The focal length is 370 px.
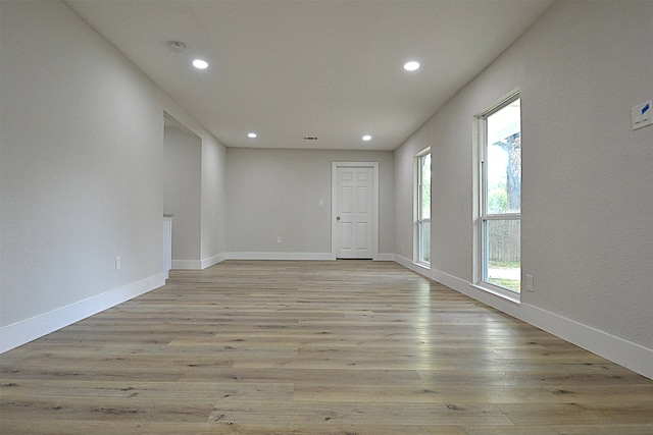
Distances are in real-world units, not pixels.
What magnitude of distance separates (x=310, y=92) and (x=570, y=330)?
3442 mm

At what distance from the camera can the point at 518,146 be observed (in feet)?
10.4

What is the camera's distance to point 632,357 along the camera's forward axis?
1856 millimetres

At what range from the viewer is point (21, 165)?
224 centimetres

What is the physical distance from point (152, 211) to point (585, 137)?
398 centimetres

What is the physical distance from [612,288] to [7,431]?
2.80m

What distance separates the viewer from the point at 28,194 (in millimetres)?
2289

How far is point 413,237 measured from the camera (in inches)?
246

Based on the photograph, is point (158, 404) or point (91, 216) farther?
point (91, 216)

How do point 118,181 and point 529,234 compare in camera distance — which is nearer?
point 529,234

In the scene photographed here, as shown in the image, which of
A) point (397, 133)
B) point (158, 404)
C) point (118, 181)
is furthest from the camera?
point (397, 133)

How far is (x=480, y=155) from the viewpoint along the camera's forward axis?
3.83 m

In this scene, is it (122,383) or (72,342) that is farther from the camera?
(72,342)

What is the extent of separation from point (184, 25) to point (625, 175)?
315 centimetres

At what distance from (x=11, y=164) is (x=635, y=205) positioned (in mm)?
3460

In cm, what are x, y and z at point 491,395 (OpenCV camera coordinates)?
(71, 77, 157)

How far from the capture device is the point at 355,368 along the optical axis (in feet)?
6.12

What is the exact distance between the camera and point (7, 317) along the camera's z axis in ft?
6.96

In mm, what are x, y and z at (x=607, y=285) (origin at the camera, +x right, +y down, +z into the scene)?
(1570, 382, 2039)

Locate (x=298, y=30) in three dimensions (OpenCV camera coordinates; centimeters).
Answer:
(-22, -150, 292)

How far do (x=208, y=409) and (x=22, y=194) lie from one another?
186 cm

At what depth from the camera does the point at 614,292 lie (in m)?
1.99

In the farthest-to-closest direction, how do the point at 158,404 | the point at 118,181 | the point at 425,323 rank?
the point at 118,181
the point at 425,323
the point at 158,404
